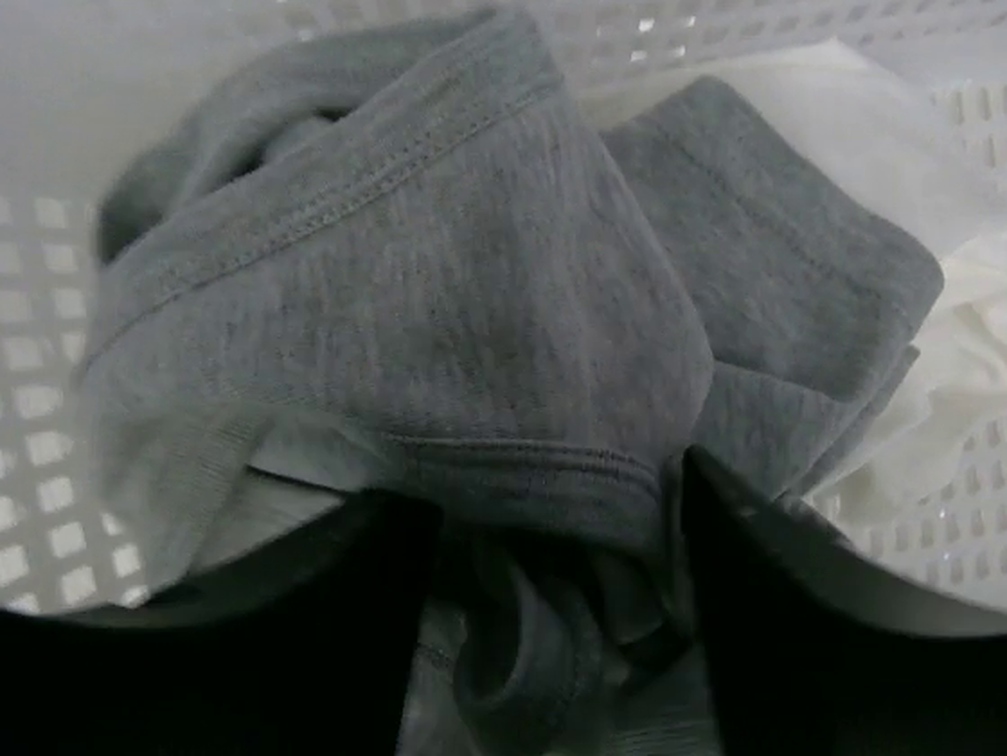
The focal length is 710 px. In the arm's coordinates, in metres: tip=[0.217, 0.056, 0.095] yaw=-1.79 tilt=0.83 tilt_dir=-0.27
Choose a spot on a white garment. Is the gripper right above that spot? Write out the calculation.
White garment: at (865, 125)
Spot straight below the gripper: (557, 456)
Error right in the image ≈ 0.095 m
Error up in the image ≈ 0.090 m
Image right, in the arm's axes = (cos(yaw), sin(yaw)) = (cos(-1.79), sin(-1.79)) = (-0.217, -0.976)
Image up, in the arm's axes = (-sin(yaw), cos(yaw)) = (0.976, -0.217)
Move = error right × image right + error up × image up = 0.095 × (-0.217, -0.976) + 0.090 × (0.976, -0.217) = (0.067, -0.112) m
Goal = tip + move = (0.217, 0.056) + (0.067, -0.112) = (0.284, -0.056) m
Length of the move = √(0.067² + (-0.112)²) = 0.131 m
Lined up (within 0.02 m)? 0.131 ≥ 0.02, so no
